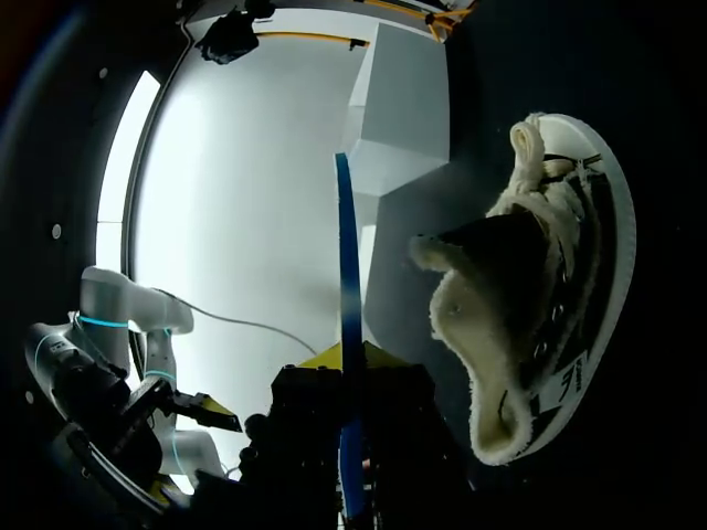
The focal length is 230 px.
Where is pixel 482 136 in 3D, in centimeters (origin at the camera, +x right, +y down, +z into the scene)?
(16.1, -15.9, 23.3)

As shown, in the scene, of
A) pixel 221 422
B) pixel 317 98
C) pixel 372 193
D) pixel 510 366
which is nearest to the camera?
pixel 510 366

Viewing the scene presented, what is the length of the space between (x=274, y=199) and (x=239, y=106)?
806mm

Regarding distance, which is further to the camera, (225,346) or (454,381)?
(225,346)

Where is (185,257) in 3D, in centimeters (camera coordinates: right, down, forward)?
(-120.1, -2.9, 133.6)

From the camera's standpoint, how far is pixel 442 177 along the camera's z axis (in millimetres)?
336

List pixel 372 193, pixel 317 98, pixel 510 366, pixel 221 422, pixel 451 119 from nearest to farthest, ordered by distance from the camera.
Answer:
1. pixel 510 366
2. pixel 221 422
3. pixel 451 119
4. pixel 372 193
5. pixel 317 98

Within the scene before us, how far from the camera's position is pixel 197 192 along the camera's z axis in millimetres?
1300

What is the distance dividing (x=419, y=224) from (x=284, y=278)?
3.940 ft

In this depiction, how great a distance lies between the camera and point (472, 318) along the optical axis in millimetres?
131

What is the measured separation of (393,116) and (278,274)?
130.7 cm

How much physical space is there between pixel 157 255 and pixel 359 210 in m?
1.560

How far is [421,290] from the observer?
37.4cm

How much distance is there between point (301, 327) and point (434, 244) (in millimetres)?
1532

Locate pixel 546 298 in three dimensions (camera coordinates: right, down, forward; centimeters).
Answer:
(7.4, 1.4, 6.7)

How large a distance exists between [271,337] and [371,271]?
1.105 m

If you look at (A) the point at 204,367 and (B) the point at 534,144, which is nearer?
(B) the point at 534,144

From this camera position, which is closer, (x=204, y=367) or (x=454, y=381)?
(x=454, y=381)

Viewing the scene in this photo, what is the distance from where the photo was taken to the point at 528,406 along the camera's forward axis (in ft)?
0.245

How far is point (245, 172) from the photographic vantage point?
1.336 meters

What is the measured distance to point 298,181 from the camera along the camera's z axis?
139.5 cm

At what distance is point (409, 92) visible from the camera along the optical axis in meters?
0.290

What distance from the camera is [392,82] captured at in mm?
282
